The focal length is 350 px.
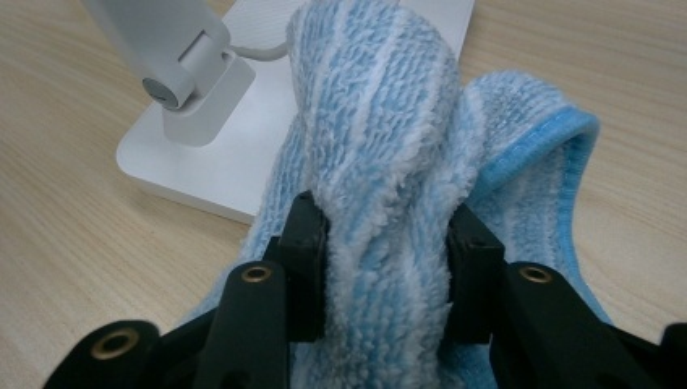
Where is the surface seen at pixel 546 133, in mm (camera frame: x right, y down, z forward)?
(48, -14, 83)

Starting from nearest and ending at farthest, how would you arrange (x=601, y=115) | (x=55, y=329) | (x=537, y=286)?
(x=537, y=286) < (x=55, y=329) < (x=601, y=115)

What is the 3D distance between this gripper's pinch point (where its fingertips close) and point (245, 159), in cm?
5.6

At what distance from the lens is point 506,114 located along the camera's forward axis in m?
0.09

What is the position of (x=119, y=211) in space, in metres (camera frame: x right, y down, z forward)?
(-0.094, 0.007, 0.147)

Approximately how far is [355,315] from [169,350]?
0.110ft

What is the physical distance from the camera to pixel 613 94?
160 mm

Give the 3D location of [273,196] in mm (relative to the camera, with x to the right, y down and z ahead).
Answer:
(-20, 1, 103)

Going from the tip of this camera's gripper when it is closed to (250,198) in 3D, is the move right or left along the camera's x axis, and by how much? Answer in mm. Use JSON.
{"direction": "left", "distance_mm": 42}

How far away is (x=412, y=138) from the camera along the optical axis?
0.07m

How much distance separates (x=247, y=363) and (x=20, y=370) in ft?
0.41

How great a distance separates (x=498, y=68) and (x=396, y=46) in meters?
0.12

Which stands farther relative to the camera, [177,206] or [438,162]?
[177,206]

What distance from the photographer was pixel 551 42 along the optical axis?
0.592 ft

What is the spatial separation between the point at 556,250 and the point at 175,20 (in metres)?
0.14

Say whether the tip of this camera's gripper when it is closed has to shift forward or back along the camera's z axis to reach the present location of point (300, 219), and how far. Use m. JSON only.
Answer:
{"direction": "back", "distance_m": 0.033}

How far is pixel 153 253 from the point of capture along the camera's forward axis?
0.448ft

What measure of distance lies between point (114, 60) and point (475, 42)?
0.20m

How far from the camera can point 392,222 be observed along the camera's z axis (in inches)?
2.91

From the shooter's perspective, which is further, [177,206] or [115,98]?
[115,98]

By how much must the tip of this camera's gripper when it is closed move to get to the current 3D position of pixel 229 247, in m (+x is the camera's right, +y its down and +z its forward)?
(-0.053, 0.014, 0.023)

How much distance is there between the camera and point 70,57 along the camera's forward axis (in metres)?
0.20

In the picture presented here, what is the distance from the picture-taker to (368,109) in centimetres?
7.8

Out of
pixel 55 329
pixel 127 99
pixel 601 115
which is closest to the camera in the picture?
pixel 55 329

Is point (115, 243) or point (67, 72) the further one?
point (67, 72)

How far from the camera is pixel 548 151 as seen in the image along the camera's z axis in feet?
0.28
